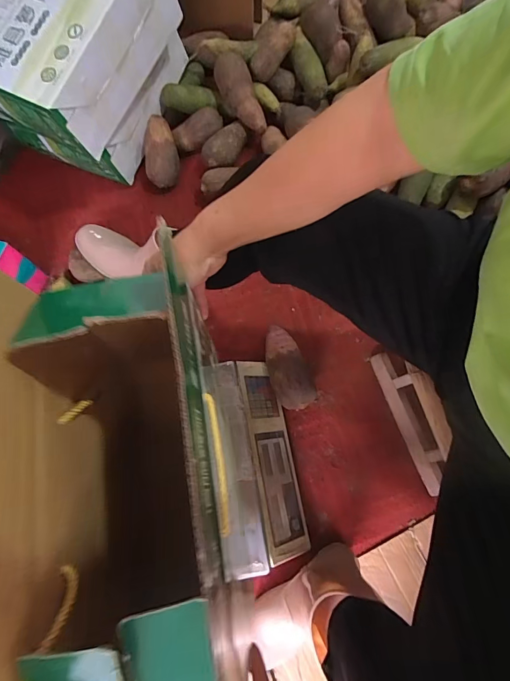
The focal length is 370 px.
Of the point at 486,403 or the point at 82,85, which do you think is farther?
the point at 82,85

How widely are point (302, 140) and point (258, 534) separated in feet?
1.75

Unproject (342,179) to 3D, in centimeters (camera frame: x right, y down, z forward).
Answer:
(7.5, -13.8, 31.8)

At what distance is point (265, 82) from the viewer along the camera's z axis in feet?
2.90

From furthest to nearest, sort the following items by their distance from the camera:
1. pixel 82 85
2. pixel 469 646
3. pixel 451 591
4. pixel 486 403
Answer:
pixel 82 85
pixel 451 591
pixel 469 646
pixel 486 403

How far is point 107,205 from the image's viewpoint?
888 millimetres

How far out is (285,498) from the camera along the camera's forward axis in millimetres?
649

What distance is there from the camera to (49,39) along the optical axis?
2.034 feet

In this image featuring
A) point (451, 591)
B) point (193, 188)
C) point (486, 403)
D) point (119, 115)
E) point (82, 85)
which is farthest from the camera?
point (193, 188)

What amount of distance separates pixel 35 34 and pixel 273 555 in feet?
3.10

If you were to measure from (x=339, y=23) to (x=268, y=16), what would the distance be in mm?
294

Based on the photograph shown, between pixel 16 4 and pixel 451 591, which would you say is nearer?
pixel 451 591

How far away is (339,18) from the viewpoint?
0.85m

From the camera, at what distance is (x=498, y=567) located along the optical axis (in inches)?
16.00

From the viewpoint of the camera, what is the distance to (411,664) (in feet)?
1.14

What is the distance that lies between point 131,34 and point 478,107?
2.344 ft

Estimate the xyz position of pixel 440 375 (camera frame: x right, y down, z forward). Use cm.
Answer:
(21.7, 4.1, 43.5)

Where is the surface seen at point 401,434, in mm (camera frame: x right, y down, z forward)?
(275, 177, 697)

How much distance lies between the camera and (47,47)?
620 millimetres

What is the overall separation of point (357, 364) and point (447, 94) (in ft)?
1.81

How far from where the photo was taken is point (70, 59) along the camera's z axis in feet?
2.01
